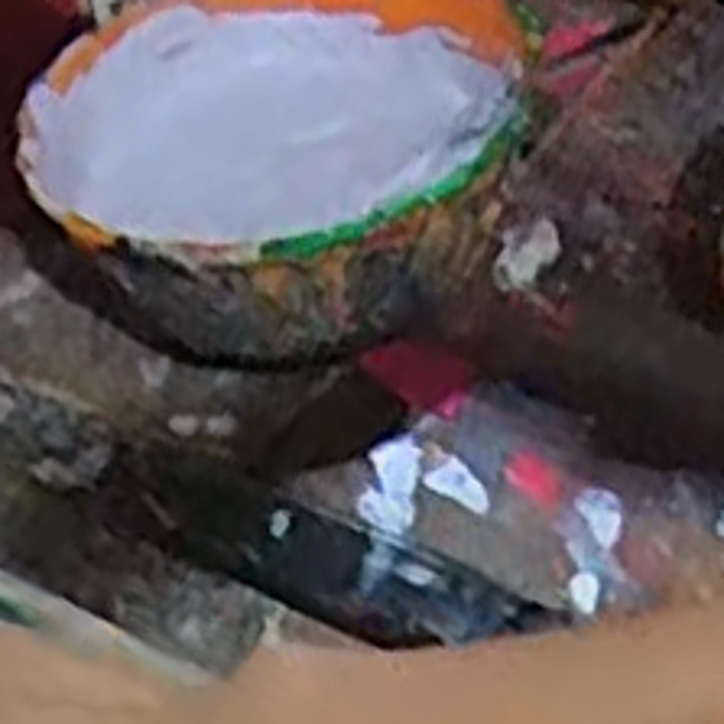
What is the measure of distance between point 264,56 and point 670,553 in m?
0.241

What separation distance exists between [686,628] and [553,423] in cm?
29.0

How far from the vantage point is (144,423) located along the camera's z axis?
622 mm

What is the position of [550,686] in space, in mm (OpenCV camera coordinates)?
(32, 54, 314)

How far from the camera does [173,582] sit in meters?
0.582

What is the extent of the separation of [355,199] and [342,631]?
0.149 m

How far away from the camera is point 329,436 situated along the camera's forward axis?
60.3 cm

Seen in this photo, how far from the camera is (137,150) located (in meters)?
0.644

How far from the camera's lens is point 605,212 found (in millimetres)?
667

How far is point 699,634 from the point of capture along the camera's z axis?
1.018 feet

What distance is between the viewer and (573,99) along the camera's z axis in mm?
713

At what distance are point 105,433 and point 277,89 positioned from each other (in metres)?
0.139

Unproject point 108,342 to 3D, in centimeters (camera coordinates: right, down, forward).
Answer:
(-8.8, -0.7, 65.5)

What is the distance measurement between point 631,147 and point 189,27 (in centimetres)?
17.2

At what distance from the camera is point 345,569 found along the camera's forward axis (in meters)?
0.572

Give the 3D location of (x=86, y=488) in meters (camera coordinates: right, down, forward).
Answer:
(-0.089, 0.040, 0.611)

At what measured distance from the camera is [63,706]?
1.174 feet
